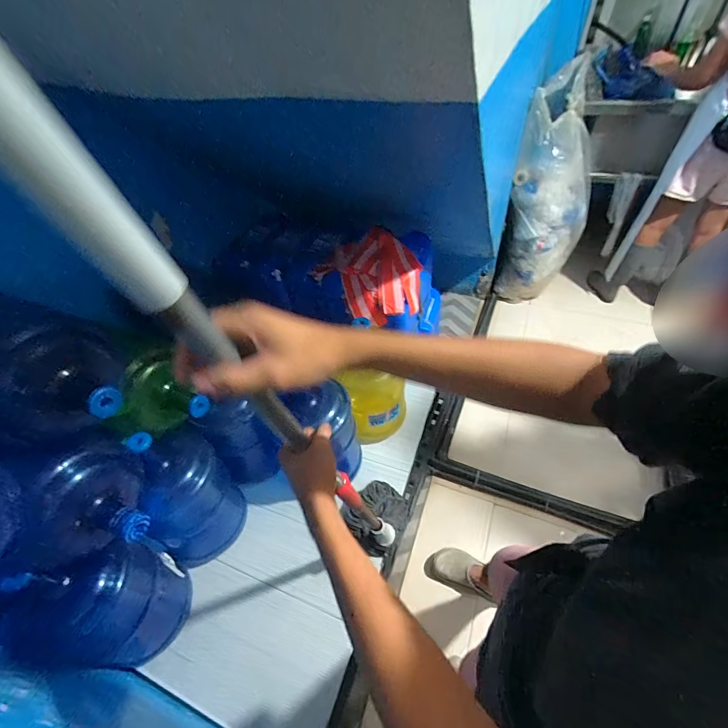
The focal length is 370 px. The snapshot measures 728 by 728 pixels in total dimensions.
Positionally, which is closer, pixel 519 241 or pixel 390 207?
pixel 390 207

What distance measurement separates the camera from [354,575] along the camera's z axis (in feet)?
1.133

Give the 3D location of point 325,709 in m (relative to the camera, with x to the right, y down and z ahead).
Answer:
(-0.091, 0.821, 0.869)

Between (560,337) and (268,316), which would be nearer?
(268,316)

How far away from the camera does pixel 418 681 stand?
0.273 meters

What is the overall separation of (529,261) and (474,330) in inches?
17.20

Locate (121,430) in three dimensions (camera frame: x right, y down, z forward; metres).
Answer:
(-0.561, 0.155, 0.844)

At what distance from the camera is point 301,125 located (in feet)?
3.378

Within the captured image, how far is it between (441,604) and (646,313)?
175.0 centimetres

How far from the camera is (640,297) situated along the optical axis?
190.8 centimetres

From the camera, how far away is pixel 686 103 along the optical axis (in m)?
1.406

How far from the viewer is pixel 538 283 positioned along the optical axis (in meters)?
1.926

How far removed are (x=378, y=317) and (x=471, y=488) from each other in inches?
28.69

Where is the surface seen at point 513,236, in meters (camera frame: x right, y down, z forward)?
(0.724, -0.617, 1.775)

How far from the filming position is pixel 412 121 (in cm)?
90.5

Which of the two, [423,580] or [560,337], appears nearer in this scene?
[423,580]

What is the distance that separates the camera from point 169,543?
98.8 centimetres

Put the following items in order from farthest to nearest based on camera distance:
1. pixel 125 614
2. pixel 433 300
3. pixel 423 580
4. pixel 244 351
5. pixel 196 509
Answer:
pixel 433 300
pixel 423 580
pixel 196 509
pixel 125 614
pixel 244 351

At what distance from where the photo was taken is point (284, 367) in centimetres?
28.3

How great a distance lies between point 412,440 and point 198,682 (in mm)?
885

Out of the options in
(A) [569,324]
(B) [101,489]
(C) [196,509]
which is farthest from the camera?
(A) [569,324]

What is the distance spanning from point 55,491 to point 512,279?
1.967 meters

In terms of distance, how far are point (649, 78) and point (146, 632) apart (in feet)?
7.935
